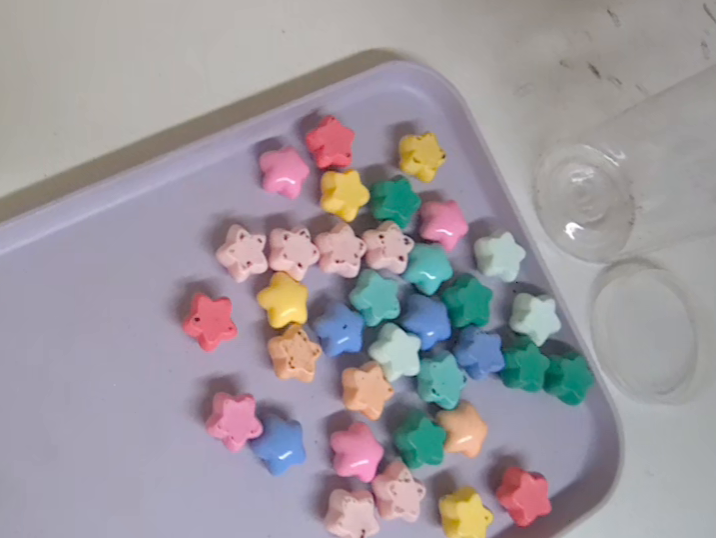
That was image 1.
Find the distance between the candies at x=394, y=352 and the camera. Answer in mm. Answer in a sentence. In camera coordinates, the candies at x=394, y=352 have a depth of 325 mm.
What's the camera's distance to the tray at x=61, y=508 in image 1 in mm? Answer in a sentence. Measured from the camera, the tray at x=61, y=508 in image 1 is 250 mm away.
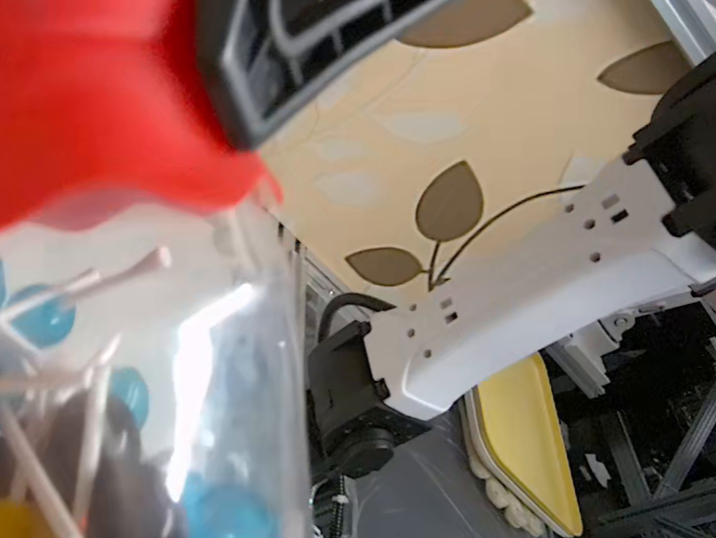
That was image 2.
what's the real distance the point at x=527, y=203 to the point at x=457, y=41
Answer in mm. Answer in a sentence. The estimated distance from the point at x=457, y=41 to the point at x=527, y=203 is 201 mm.
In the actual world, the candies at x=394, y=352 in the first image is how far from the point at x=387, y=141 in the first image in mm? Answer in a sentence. Taking depth into account, the candies at x=394, y=352 in the first image and the point at x=387, y=141 in the first image are 101 mm apart.
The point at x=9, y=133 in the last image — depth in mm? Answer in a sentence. By my estimate, the point at x=9, y=133 in the last image is 67 mm from the camera.
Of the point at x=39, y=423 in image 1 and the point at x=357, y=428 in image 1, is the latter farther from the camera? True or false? True
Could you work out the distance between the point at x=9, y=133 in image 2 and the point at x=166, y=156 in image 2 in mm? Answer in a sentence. The direct distance between the point at x=9, y=133 in image 2 and the point at x=166, y=156 in image 2 works out to 18 mm.
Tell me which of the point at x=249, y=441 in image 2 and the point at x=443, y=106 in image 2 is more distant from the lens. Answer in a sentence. Of the point at x=249, y=441 in image 2 and the point at x=443, y=106 in image 2, the more remote from the camera is the point at x=443, y=106 in image 2.
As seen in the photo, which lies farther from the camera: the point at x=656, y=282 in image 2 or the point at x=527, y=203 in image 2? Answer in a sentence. As for the point at x=656, y=282 in image 2 and the point at x=527, y=203 in image 2, the farther away is the point at x=527, y=203 in image 2.
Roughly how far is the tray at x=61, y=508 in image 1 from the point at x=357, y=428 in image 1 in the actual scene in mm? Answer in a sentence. In the real scene, the tray at x=61, y=508 in image 1 and the point at x=357, y=428 in image 1 are separated by 134 mm, point to point.
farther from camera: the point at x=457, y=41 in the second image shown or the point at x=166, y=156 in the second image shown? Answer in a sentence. Of the point at x=457, y=41 in the second image shown and the point at x=166, y=156 in the second image shown, the more distant from the viewpoint is the point at x=457, y=41 in the second image shown.
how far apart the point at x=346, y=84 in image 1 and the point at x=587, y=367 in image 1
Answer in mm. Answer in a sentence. Measured in 3D, the distance from the point at x=346, y=84 in image 1 to the point at x=587, y=367 in image 1 is 171 mm.
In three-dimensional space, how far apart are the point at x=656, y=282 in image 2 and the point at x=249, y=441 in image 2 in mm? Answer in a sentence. As the crow flies, the point at x=656, y=282 in image 2 to the point at x=249, y=441 in image 2 is 383 mm.
